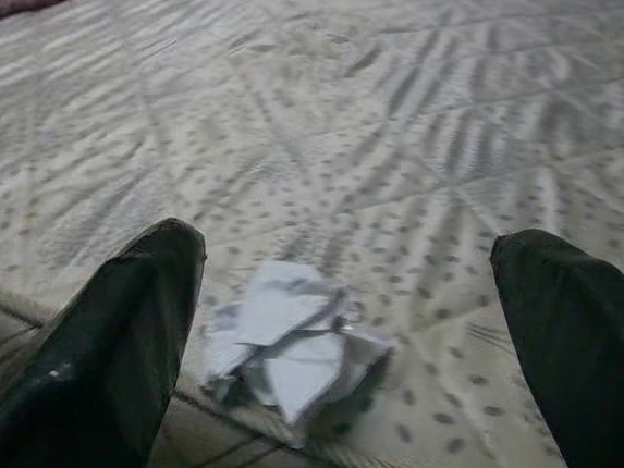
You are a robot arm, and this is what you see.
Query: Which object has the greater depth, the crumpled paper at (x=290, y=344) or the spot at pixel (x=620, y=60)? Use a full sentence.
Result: In this photo, of the crumpled paper at (x=290, y=344) and the spot at pixel (x=620, y=60), the more distant one is the spot at pixel (x=620, y=60).
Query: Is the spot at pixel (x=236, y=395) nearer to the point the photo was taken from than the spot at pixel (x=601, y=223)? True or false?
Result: true
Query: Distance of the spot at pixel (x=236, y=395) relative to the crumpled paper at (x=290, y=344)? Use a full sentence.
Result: The Euclidean distance from the crumpled paper at (x=290, y=344) to the spot at pixel (x=236, y=395) measures 1.6 inches.
